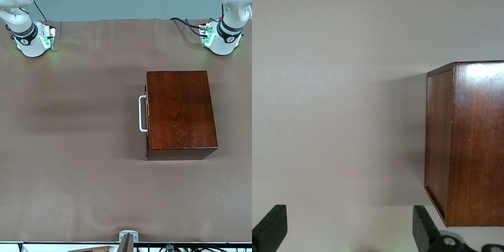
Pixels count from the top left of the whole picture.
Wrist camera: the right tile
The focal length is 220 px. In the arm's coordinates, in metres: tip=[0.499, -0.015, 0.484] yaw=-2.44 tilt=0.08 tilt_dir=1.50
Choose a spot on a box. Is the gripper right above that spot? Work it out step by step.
Box: at (489, 143)
Spot straight below the gripper: (368, 133)
Error right in the image ≈ 0.246 m
Error up in the image ≈ 0.003 m
Image right, in the arm's axes = (cos(yaw), sin(yaw)) = (cos(-2.44), sin(-2.44)) = (-0.764, -0.645)
Image up, in the arm's axes = (-sin(yaw), cos(yaw)) = (0.645, -0.764)
Move = error right * image right + error up * image up = 0.246 * (-0.764, -0.645) + 0.003 * (0.645, -0.764) = (-0.186, -0.161) m
Goal = tip + move = (0.499, -0.015) + (-0.186, -0.161) = (0.313, -0.176) m
Distance to move = sqrt((-0.186)^2 + (-0.161)^2) = 0.246 m
Lined up (within 0.02 m)? 0.246 >= 0.02, so no
